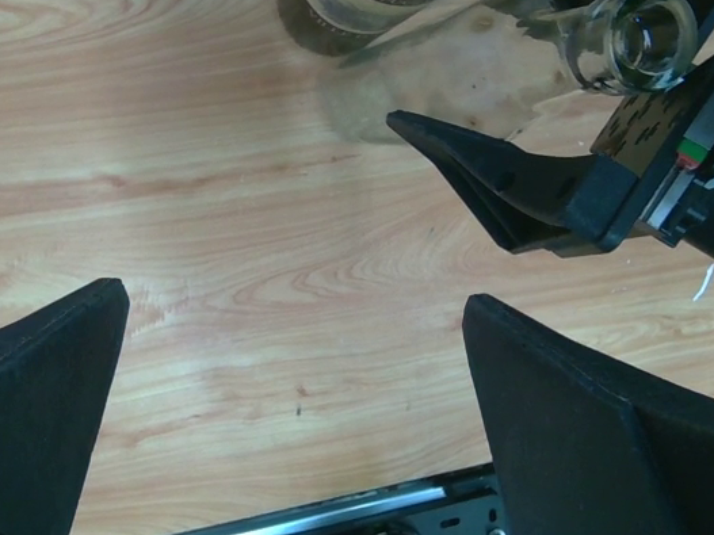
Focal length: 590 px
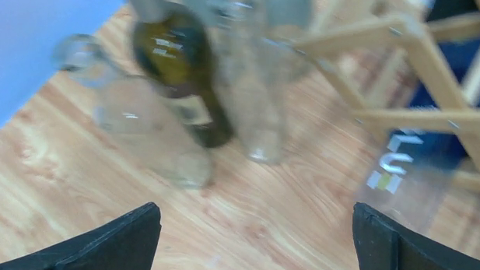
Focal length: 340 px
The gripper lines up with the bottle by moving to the left.
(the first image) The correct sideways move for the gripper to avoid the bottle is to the left.
